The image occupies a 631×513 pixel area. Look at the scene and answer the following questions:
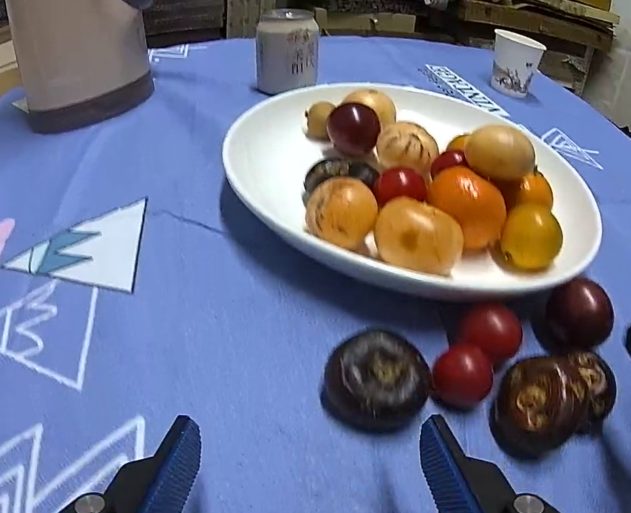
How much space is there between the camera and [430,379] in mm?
163

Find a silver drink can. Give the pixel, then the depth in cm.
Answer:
(287, 52), 38.7 cm

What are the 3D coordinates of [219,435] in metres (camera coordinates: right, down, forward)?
(-0.039, 0.071, 0.155)

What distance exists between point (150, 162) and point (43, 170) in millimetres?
114

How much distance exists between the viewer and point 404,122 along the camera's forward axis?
281 millimetres

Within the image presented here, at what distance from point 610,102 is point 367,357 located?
6.248 ft

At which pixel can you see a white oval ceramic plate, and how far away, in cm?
[269,173], 28.1 cm

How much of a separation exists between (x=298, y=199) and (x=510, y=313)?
14.9 cm

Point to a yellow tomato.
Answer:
[531, 235]

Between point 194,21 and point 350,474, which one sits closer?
point 350,474

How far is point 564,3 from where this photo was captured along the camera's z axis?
1.134 m

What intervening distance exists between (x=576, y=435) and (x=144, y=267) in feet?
0.808

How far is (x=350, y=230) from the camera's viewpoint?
20.3 cm

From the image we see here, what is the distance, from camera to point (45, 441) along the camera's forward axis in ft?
0.471

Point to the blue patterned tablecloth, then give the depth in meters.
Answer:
(38, 207), 0.275 meters

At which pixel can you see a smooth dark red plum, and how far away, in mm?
[578, 313], 176 mm

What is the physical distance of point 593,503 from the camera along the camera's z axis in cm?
13.0

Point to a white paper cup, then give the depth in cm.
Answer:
(517, 60), 46.7 cm

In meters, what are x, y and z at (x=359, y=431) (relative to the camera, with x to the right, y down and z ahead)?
(0.018, 0.071, 0.159)

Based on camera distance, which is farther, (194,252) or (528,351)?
(194,252)

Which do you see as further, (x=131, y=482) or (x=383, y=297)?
(x=383, y=297)

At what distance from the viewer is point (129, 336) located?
0.190 m

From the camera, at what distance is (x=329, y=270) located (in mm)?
228
